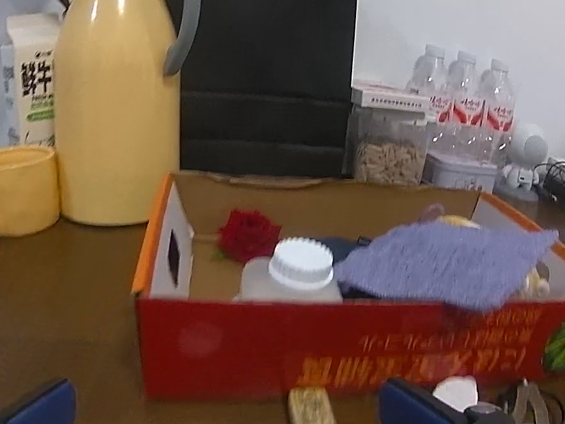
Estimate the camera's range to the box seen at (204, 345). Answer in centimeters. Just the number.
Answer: 24.6
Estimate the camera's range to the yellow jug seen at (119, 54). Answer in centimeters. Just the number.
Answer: 42.6
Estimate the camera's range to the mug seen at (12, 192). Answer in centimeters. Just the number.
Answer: 44.8
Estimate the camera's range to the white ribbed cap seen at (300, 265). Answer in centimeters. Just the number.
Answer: 28.6
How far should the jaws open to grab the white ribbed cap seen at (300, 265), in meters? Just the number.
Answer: 0.039
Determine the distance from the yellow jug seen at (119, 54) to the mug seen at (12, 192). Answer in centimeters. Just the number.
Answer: 17.5
